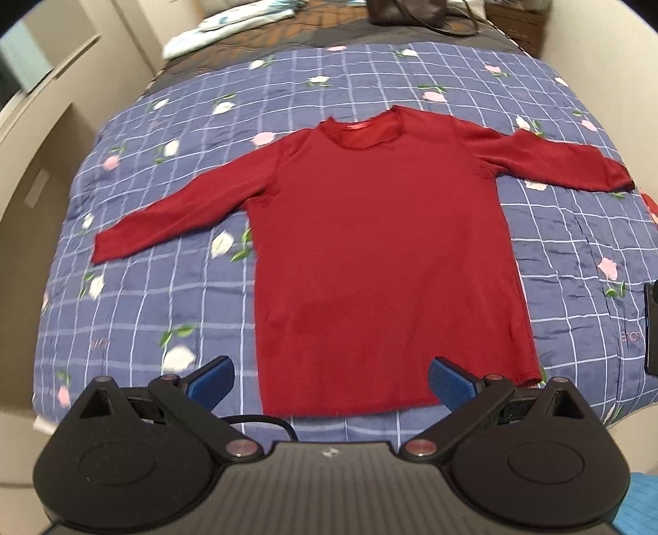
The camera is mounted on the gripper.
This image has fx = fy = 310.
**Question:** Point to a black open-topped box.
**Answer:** I'd need a view that shows the black open-topped box, and this one doesn't.

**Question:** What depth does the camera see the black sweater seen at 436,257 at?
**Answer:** I can't find the black sweater in this picture.

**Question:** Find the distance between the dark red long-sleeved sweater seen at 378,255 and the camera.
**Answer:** 422 mm.

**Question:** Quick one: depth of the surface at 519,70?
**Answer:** 573 mm.

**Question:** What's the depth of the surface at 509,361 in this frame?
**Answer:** 335 mm.

